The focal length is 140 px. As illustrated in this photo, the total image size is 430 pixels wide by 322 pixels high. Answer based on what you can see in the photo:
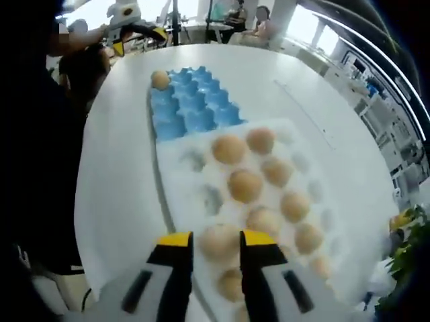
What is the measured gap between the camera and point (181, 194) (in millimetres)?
153

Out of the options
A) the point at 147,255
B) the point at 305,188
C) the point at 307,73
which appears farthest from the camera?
the point at 307,73

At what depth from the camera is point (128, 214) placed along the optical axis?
16.0 centimetres

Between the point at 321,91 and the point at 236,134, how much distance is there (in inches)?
22.37

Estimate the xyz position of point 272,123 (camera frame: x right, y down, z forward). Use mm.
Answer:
(97, -74, 226)

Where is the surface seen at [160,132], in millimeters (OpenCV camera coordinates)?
(-83, -48, 193)

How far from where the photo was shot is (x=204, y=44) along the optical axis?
20.93 inches

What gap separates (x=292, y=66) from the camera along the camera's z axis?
53.5cm

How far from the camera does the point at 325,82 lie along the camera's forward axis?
541 mm

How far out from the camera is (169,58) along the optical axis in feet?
1.318

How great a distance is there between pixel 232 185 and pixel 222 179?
1.4 cm

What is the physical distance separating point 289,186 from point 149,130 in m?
0.240

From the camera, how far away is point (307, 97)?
369mm

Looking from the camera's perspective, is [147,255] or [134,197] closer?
[147,255]

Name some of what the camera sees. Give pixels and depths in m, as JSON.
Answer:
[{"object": "blue tray", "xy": [192, 110], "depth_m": 0.222}, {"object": "egg", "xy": [160, 79], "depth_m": 0.226}, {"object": "white tray", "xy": [183, 194], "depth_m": 0.153}]

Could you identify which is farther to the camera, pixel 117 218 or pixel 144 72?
pixel 144 72

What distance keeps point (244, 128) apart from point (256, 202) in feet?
0.366

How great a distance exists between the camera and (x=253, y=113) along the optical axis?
275 millimetres
